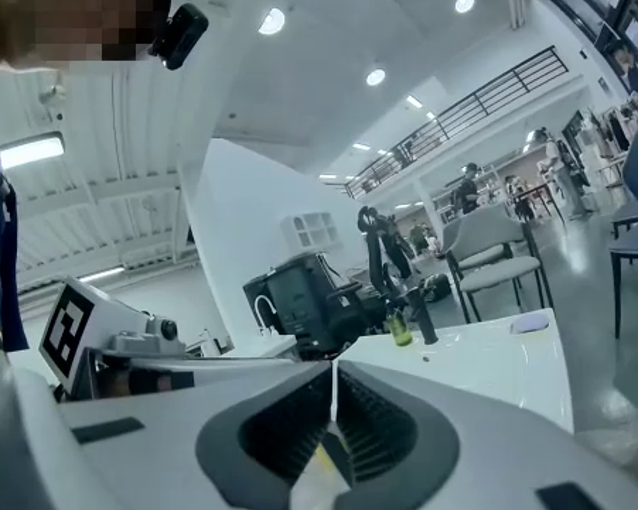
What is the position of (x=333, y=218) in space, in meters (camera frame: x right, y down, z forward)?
(0.273, -0.725, 4.143)

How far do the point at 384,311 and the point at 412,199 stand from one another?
5031 mm

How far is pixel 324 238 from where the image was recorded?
3.749 m

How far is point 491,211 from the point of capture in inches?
42.86

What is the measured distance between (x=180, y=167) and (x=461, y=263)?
9.257 feet

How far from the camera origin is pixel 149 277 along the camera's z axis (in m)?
3.593

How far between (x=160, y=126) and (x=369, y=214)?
2037 millimetres

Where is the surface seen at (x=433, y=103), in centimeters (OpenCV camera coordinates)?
(310.7, -426.8, 472.4)

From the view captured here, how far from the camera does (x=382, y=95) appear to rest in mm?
4892

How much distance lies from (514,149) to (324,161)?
5634 millimetres

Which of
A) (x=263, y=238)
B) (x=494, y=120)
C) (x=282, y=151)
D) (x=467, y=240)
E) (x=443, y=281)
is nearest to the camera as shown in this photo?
(x=467, y=240)

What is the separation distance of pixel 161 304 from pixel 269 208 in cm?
276.9

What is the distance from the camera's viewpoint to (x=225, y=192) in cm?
279.2

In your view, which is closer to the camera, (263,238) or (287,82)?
(263,238)

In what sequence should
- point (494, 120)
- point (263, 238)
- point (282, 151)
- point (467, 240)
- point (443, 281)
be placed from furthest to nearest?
point (282, 151) → point (494, 120) → point (263, 238) → point (443, 281) → point (467, 240)

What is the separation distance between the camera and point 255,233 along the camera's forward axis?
2.858 m

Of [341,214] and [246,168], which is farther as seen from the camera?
[341,214]

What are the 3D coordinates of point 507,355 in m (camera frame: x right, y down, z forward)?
(0.399, 0.218, 0.332)

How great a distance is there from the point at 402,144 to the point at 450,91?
2035mm

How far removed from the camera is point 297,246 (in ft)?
10.742

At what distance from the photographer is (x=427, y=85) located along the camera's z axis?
15.017 ft

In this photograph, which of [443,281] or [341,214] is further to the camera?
[341,214]

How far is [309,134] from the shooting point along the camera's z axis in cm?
605.9
